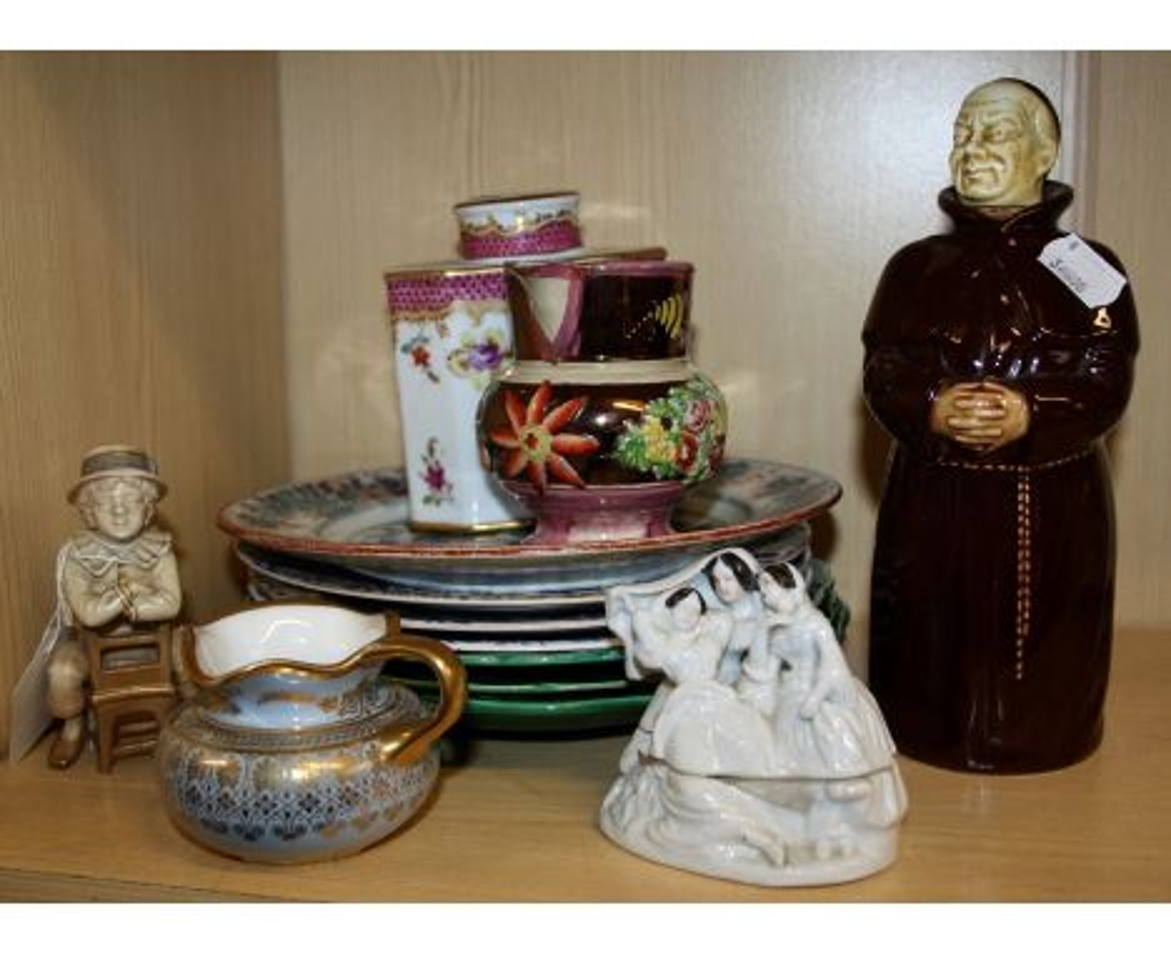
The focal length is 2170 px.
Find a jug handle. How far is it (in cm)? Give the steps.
Position in the image: (446, 706)
Edge pixels: (411, 762), (436, 641)
Span in pixels = sqrt((436 - 411)^2 + (762 - 641)^2) = 124 px
True span: about 4.5 cm
Distance = focal length * true span / span in pixels = 2170 * 4.5 / 124 = 78.8 cm
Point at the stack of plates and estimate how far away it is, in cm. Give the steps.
Position in the image: (516, 581)
Edge pixels: (251, 581), (831, 581)
Span in pixels = 831 - 251 = 580 px
True span: about 23.3 cm
Distance = focal length * true span / span in pixels = 2170 * 23.3 / 580 = 87.2 cm
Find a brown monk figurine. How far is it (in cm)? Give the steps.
Position in the image: (994, 461)
Edge pixels: (989, 772), (1004, 81)
Span in pixels = sqrt((1004 - 989)^2 + (772 - 81)^2) = 691 px
True span: about 27.6 cm
Distance = focal length * true span / span in pixels = 2170 * 27.6 / 691 = 86.7 cm
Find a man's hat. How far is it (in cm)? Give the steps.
Position in the image: (116, 466)
Edge pixels: (83, 469), (156, 464)
Span in pixels = sqrt((156 - 83)^2 + (469 - 464)^2) = 73 px
True span: about 2.9 cm
Distance = focal length * true span / span in pixels = 2170 * 2.9 / 73 = 86.2 cm
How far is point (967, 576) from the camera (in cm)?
87.1
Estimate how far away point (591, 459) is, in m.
0.879
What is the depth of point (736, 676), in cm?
80.8
